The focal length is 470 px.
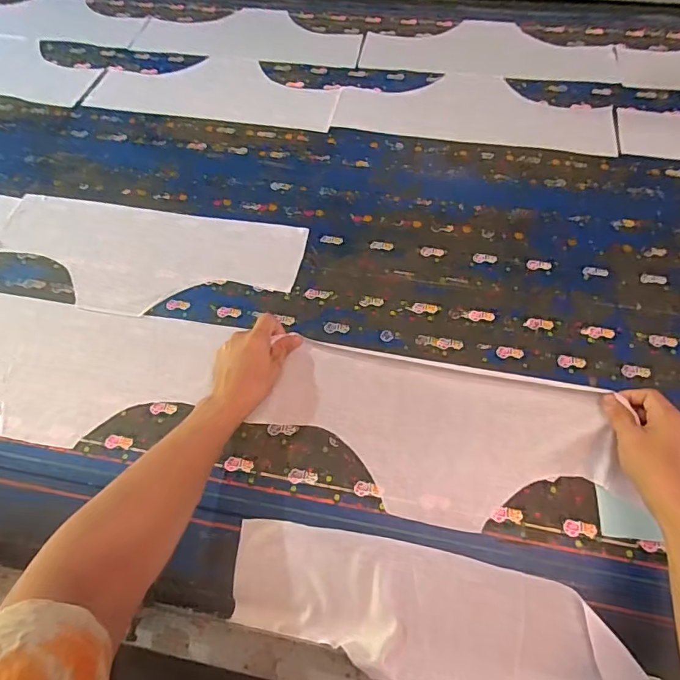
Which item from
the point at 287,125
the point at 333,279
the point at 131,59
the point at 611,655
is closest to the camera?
the point at 611,655

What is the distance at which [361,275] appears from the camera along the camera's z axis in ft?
2.20

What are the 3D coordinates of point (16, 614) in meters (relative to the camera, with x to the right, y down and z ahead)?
(-0.197, 0.167, 0.285)

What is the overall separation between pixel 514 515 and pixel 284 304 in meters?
0.39

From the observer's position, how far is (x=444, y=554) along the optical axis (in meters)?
0.48

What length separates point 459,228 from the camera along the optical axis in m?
0.71

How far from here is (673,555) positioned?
0.41 metres

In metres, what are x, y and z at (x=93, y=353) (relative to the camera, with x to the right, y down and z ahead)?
(-0.327, 0.018, 0.620)

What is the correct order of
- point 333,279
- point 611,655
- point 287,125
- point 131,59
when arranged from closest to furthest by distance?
point 611,655, point 333,279, point 287,125, point 131,59

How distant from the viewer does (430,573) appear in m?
0.47

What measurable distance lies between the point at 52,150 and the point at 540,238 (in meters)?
0.88

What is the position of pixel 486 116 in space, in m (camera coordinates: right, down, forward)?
(0.262, -0.400, 0.836)

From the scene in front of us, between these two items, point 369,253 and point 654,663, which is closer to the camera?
point 654,663

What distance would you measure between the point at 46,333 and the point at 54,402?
0.360ft

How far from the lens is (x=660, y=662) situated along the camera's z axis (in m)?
0.43

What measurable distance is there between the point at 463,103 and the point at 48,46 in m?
0.95

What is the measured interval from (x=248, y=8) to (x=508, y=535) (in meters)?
1.23

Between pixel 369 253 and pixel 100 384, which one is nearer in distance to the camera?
pixel 100 384

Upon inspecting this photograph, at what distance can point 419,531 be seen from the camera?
49.9cm

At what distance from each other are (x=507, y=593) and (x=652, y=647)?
134 mm

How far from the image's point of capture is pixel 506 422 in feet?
1.74

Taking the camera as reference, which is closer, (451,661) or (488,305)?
(451,661)

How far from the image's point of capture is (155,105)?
915mm
